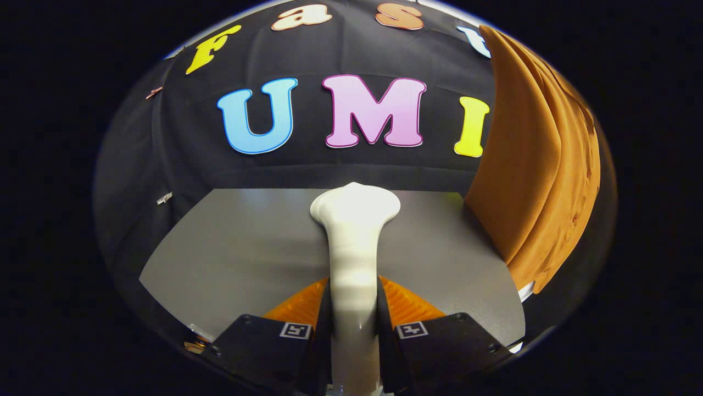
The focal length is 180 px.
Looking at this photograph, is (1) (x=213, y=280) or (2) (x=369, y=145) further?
(2) (x=369, y=145)

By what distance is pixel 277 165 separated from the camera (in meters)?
0.612

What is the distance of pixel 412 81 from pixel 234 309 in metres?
0.775

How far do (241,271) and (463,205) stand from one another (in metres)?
0.334

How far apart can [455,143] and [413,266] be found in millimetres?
656

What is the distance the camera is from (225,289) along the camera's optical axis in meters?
0.143

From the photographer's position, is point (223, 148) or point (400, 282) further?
point (223, 148)

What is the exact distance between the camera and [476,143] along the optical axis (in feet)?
1.988

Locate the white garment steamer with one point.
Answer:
(354, 242)

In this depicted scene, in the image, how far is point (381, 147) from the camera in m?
0.607

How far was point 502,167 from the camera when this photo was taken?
0.523 feet

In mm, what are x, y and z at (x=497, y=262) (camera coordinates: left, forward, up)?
(-176, 161, -82)

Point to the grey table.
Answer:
(241, 247)

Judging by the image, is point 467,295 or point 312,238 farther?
point 312,238

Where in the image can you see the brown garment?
(539, 165)

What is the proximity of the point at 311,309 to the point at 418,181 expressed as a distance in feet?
2.299

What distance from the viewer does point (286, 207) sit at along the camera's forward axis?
0.262m

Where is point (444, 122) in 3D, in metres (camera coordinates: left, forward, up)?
(-0.335, 0.553, 0.359)

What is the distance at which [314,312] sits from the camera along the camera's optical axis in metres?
0.090

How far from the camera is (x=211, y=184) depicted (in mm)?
611
